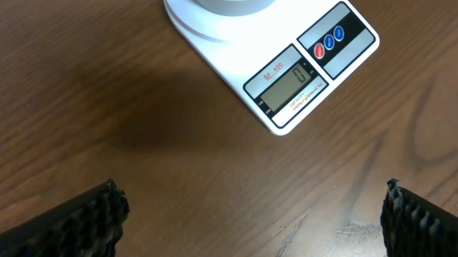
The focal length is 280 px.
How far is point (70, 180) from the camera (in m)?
0.256
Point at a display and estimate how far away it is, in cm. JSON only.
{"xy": [297, 78], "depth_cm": 26.9}
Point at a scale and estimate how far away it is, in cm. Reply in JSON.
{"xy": [283, 52], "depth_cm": 27.1}
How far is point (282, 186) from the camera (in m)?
0.263
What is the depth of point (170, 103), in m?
0.277
